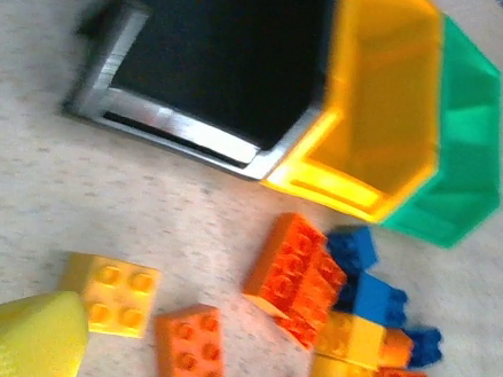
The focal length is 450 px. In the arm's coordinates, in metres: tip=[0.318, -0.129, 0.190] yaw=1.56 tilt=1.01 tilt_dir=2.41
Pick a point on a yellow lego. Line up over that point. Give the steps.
Yellow lego: at (117, 290)
Going straight down, the gripper lands at: (42, 277)
Gap right in the image ≈ 0.021 m
Gap up in the image ≈ -0.005 m
Image right, in the arm's axes = (cos(yaw), sin(yaw)) = (cos(1.56), sin(1.56)) = (0.011, 1.000)
Image up, in the arm's axes = (-sin(yaw), cos(yaw)) = (-1.000, 0.011)
Move = gap right × image right + gap up × image up = 0.021 × (0.011, 1.000) + (-0.005) × (-1.000, 0.011) = (0.005, 0.021) m
New position = tip + move = (0.318, -0.129) + (0.005, 0.021) = (0.323, -0.108) m
Length of the move = √(0.005² + 0.021²) = 0.022 m
Lined up to begin with (within 0.02 m)? 0.022 ≥ 0.02, so no
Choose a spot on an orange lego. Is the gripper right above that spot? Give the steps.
Orange lego: at (188, 334)
Going straight down, the gripper lands at: (42, 277)
Gap right in the image ≈ 0.071 m
Gap up in the image ≈ -0.031 m
Image right, in the arm's axes = (cos(yaw), sin(yaw)) = (cos(1.56), sin(1.56)) = (0.011, 1.000)
Image up, in the arm's axes = (-sin(yaw), cos(yaw)) = (-1.000, 0.011)
Move = gap right × image right + gap up × image up = 0.071 × (0.011, 1.000) + (-0.031) × (-1.000, 0.011) = (0.032, 0.071) m
New position = tip + move = (0.318, -0.129) + (0.032, 0.071) = (0.350, -0.058) m
Length of the move = √(0.032² + 0.071²) = 0.078 m
Lined up (within 0.02 m)? 0.078 ≥ 0.02, so no
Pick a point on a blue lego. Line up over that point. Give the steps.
Blue lego: at (351, 245)
Going straight down, the gripper lands at: (42, 277)
Gap right in the image ≈ 0.200 m
Gap up in the image ≈ 0.017 m
Image right, in the arm's axes = (cos(yaw), sin(yaw)) = (cos(1.56), sin(1.56)) = (0.011, 1.000)
Image up, in the arm's axes = (-sin(yaw), cos(yaw)) = (-1.000, 0.011)
Move = gap right × image right + gap up × image up = 0.200 × (0.011, 1.000) + 0.017 × (-1.000, 0.011) = (-0.015, 0.200) m
New position = tip + move = (0.318, -0.129) + (-0.015, 0.200) = (0.303, 0.071) m
Length of the move = √((-0.015)² + 0.200²) = 0.201 m
Lined up to begin with (within 0.02 m)? 0.201 ≥ 0.02, so no
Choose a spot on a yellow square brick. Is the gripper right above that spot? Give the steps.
Yellow square brick: at (351, 339)
Going straight down, the gripper lands at: (42, 277)
Gap right in the image ≈ 0.197 m
Gap up in the image ≈ -0.049 m
Image right, in the arm's axes = (cos(yaw), sin(yaw)) = (cos(1.56), sin(1.56)) = (0.011, 1.000)
Image up, in the arm's axes = (-sin(yaw), cos(yaw)) = (-1.000, 0.011)
Move = gap right × image right + gap up × image up = 0.197 × (0.011, 1.000) + (-0.049) × (-1.000, 0.011) = (0.051, 0.196) m
New position = tip + move = (0.318, -0.129) + (0.051, 0.196) = (0.369, 0.067) m
Length of the move = √(0.051² + 0.196²) = 0.203 m
Lined up (within 0.02 m)? 0.203 ≥ 0.02, so no
